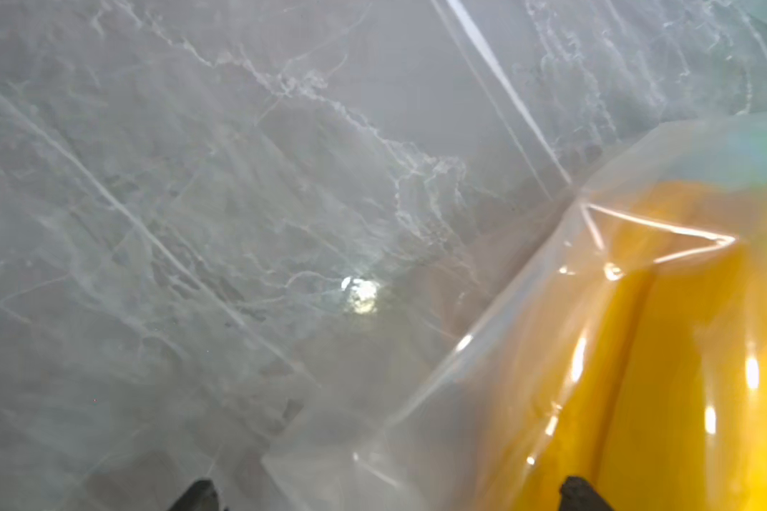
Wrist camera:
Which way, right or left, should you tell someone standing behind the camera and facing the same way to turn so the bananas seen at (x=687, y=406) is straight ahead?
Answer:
right
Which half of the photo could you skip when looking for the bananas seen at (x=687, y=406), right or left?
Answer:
left
